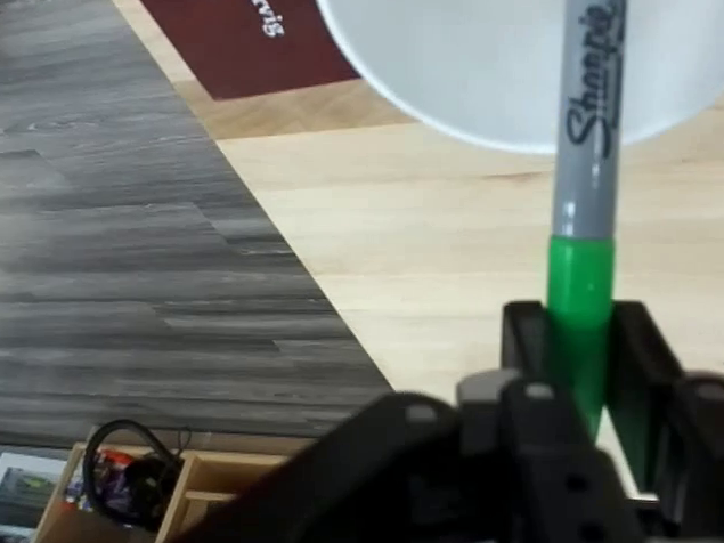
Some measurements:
Range to the spot at column 195, row 446?
4283 mm
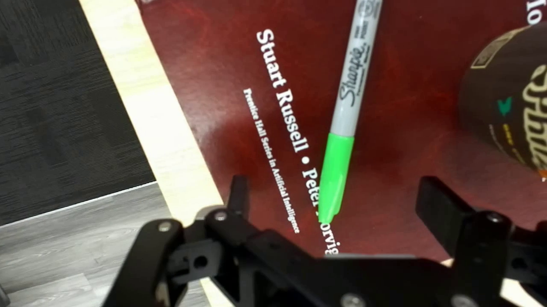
Range to the spot at column 76, row 96?
1061 mm
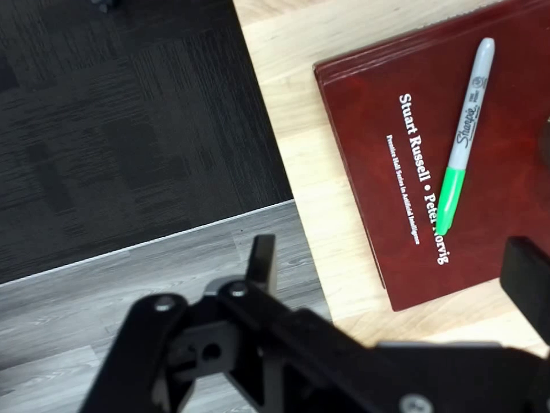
Range to the spot at column 279, row 179?
1266 mm
